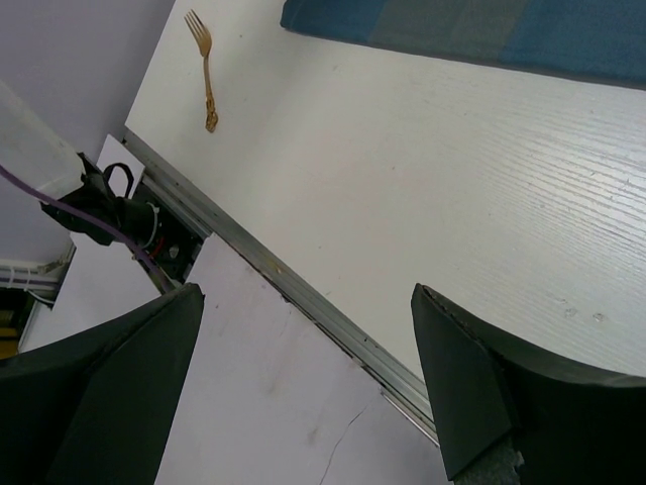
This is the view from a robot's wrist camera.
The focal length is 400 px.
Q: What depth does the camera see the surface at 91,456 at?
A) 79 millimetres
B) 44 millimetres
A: A)
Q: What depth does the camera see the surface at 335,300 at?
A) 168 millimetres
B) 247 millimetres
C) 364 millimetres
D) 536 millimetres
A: C)
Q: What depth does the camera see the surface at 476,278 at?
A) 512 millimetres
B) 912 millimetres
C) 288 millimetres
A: C)
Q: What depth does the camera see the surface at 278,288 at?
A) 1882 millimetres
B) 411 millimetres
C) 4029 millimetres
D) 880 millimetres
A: B)
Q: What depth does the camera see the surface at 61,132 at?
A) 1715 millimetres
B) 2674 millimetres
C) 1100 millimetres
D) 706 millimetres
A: D)
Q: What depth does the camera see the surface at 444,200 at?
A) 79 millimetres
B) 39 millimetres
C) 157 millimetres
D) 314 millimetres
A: D)
